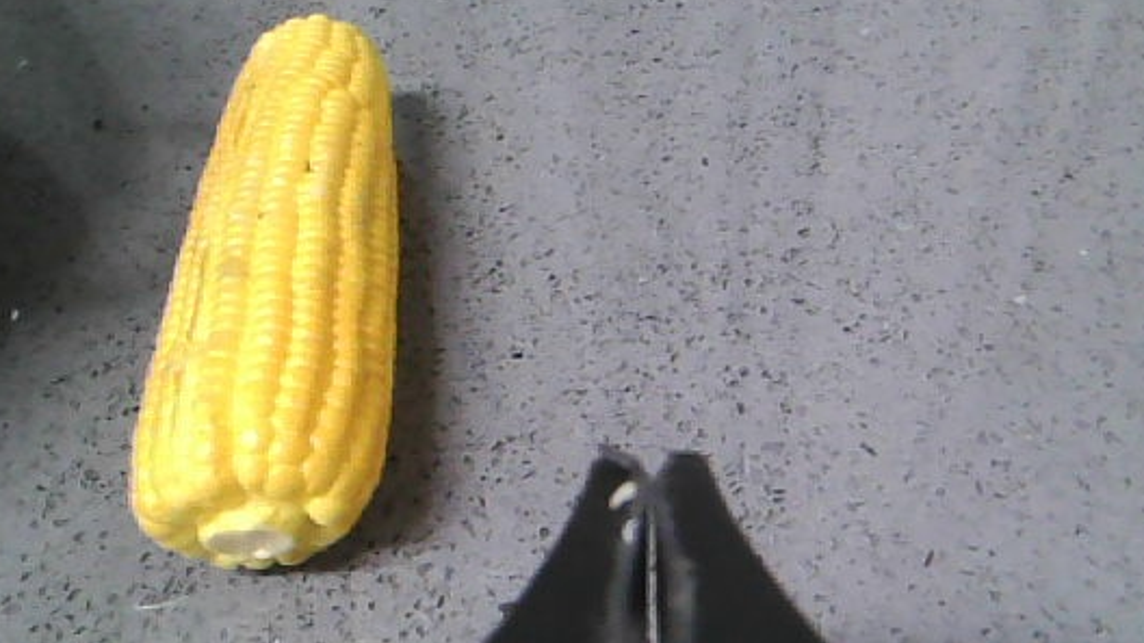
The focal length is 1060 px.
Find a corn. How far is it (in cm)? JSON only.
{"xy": [276, 291], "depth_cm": 23.0}
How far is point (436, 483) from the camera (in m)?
0.25
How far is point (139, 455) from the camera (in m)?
0.21
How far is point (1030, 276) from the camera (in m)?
0.29
